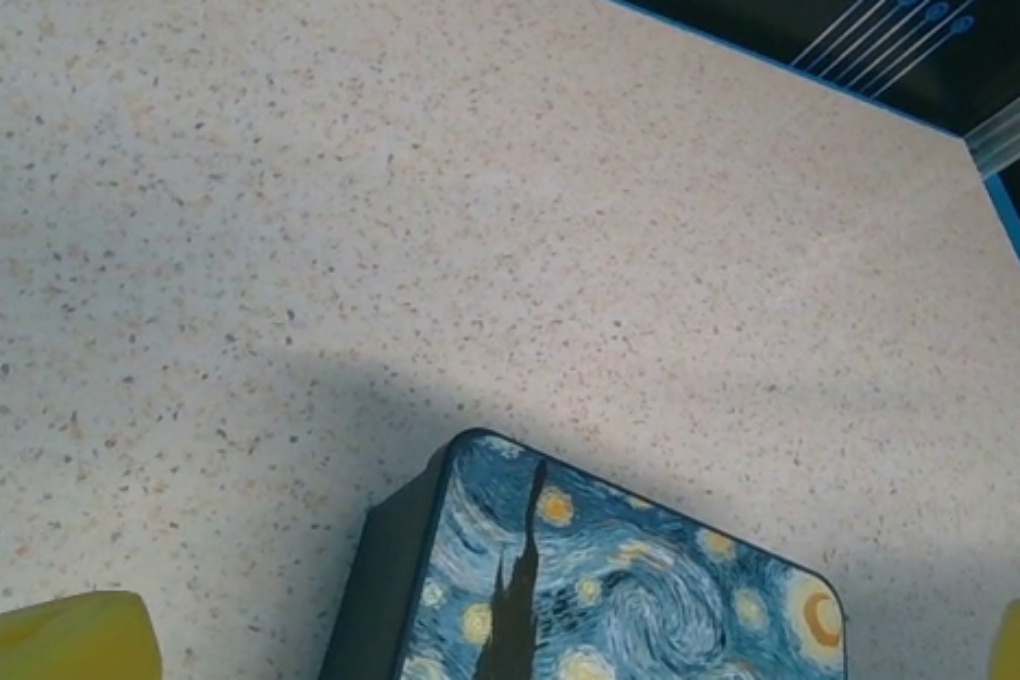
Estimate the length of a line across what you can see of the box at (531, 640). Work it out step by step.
Real size ≈ 18.7 cm
Edges: (330, 640), (844, 640)
Size in the image = 844 - 330 = 514 px
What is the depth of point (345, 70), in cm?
41.3
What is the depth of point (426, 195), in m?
0.41
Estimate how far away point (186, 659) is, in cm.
26.3
